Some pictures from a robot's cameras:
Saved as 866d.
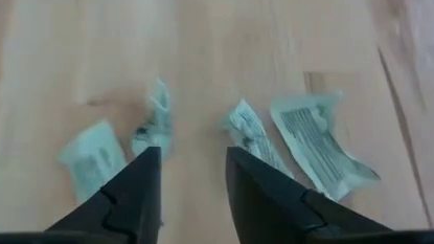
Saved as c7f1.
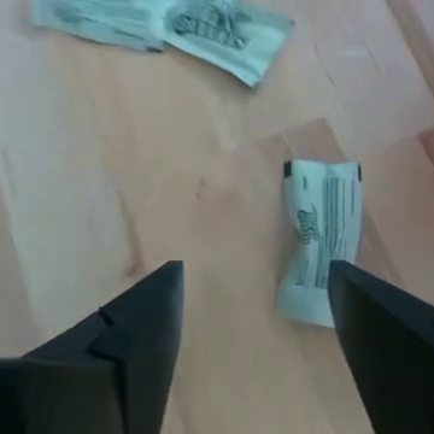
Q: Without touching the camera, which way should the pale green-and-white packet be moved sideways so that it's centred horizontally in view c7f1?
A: left
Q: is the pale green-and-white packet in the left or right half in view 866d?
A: right
